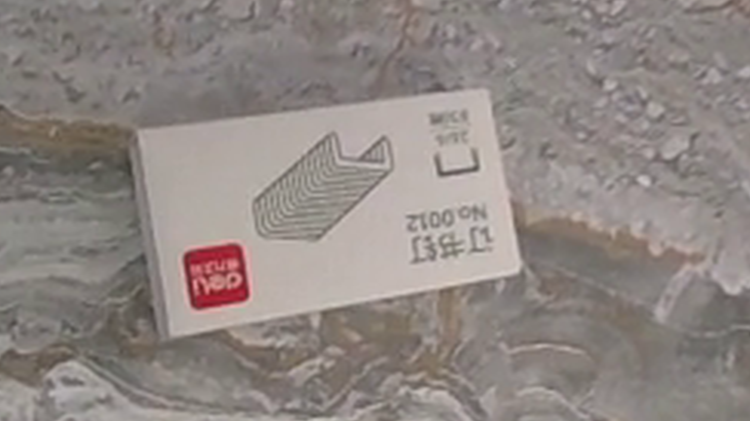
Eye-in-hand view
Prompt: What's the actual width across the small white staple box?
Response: 2.9cm

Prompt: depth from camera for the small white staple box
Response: 18.1cm

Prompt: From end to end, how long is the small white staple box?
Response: 5.4cm

